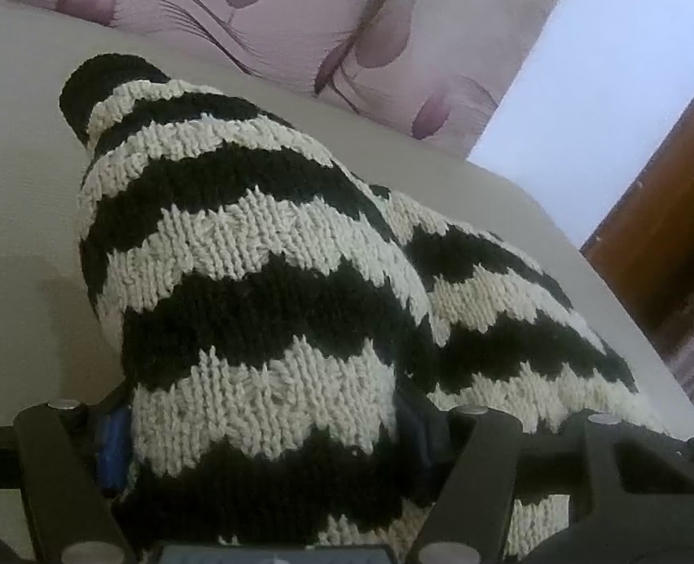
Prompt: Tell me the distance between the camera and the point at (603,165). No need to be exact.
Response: Somewhere near 93 cm.

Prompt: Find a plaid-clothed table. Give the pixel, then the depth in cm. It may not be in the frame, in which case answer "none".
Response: none

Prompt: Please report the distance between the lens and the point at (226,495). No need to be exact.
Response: Roughly 9 cm.

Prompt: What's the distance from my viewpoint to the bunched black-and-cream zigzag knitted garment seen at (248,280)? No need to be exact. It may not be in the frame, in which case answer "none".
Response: Around 11 cm.

